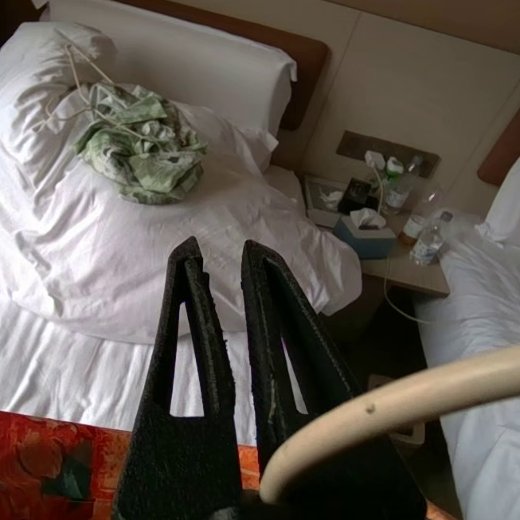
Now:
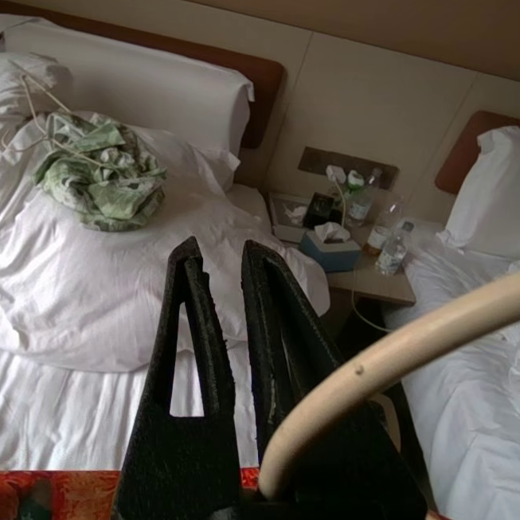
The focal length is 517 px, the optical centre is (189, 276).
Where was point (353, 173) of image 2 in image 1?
[392, 159]
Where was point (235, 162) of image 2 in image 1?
[273, 142]
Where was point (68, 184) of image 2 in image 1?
[109, 154]
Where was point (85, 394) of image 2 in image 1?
[115, 363]
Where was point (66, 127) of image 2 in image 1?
[109, 98]
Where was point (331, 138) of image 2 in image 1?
[372, 124]
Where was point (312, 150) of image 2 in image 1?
[352, 134]
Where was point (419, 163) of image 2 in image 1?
[462, 152]
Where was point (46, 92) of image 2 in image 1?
[90, 63]
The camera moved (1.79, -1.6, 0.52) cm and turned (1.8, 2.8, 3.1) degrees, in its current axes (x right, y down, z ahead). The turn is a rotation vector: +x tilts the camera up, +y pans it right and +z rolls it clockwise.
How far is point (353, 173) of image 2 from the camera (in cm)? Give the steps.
In image 1: (392, 159)
Lens distortion: small
Without the rotation = (392, 159) rotated by (-1.8, -2.8, -3.1) degrees = (356, 168)
Disparity in y = 168 - 173 = -5 px, too small to triangulate
Depth ~ 180.5 cm
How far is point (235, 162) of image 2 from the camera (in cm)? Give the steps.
In image 1: (273, 142)
Lens distortion: small
Without the rotation = (273, 142) rotated by (-1.8, -2.8, -3.1) degrees = (240, 156)
Disparity in y = 156 - 162 = -6 px, too small to triangulate
Depth ~ 158.8 cm
